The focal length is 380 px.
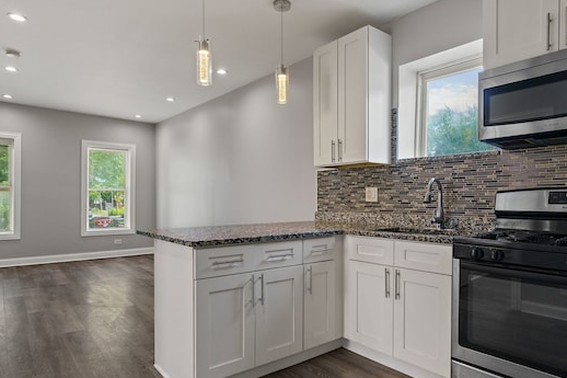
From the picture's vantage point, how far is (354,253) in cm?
259

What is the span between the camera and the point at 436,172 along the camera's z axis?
8.79 ft

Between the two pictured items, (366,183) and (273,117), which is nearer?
(366,183)

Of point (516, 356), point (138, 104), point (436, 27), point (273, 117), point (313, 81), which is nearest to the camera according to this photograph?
point (516, 356)

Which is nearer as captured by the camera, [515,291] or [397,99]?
[515,291]

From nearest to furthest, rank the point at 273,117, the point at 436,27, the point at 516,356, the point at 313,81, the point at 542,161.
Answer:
the point at 516,356, the point at 542,161, the point at 436,27, the point at 313,81, the point at 273,117

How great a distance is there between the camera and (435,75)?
296 centimetres

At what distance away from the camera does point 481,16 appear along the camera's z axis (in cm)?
249

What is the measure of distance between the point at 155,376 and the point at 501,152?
101 inches

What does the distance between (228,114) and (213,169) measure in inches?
32.6

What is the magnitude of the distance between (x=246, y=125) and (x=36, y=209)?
13.0 feet

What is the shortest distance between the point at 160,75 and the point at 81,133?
295 cm

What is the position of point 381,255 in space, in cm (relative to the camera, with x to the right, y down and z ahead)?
(63, 43, 241)

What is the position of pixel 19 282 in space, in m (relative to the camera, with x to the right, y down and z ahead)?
(-3.41, 1.20, 4.88)

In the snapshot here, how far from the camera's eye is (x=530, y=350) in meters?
1.72

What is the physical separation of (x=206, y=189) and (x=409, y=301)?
396 centimetres

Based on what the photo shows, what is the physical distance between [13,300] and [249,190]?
110 inches

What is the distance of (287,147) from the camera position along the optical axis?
4.10 m

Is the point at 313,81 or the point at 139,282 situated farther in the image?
the point at 139,282

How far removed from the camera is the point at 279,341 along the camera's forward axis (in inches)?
92.5

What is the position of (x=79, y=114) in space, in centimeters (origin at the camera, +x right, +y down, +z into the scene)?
(-350, -127, 654)

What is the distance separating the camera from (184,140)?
247 inches

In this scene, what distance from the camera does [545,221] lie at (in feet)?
6.68
